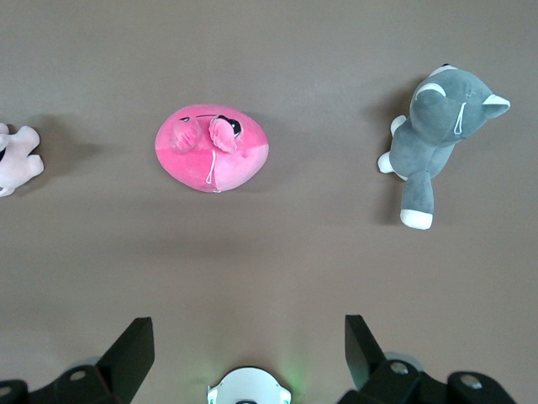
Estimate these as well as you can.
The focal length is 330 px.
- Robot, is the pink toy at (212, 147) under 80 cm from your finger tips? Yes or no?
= Yes
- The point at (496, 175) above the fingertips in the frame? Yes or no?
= Yes
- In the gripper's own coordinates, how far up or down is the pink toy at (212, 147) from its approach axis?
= 10.5 cm up
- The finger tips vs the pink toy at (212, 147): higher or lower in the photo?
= Lower
